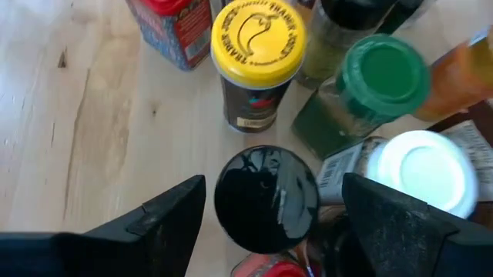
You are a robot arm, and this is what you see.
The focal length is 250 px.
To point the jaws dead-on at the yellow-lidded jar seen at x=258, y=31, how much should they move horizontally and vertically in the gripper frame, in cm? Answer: 0.5 cm left; 6.4 cm up
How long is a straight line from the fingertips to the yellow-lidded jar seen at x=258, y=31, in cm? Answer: Roughly 7.4 cm
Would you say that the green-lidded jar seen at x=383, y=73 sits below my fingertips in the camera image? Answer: No
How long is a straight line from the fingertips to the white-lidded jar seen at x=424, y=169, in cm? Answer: Roughly 7.1 cm
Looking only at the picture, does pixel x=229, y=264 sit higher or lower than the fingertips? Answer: Lower
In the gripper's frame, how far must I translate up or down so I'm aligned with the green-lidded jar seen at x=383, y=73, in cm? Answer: 4.5 cm up
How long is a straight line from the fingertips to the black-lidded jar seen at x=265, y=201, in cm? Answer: Roughly 0.9 cm
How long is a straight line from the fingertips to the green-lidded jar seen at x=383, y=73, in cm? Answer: Roughly 7.7 cm
